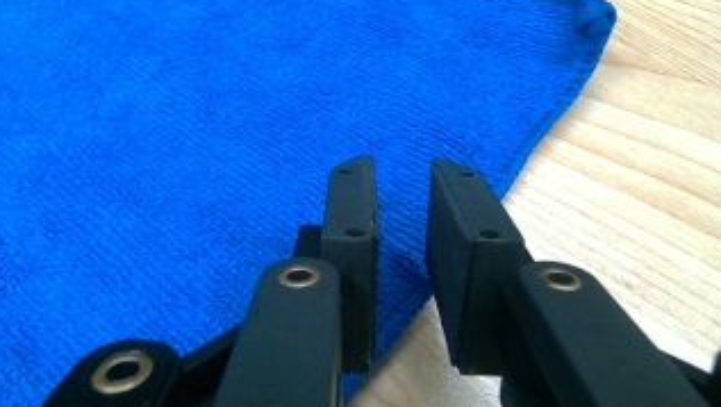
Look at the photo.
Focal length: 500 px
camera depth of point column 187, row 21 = 6.7 inches
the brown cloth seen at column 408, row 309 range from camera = brown cloth not visible
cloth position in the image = column 110, row 117
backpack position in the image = not in the image
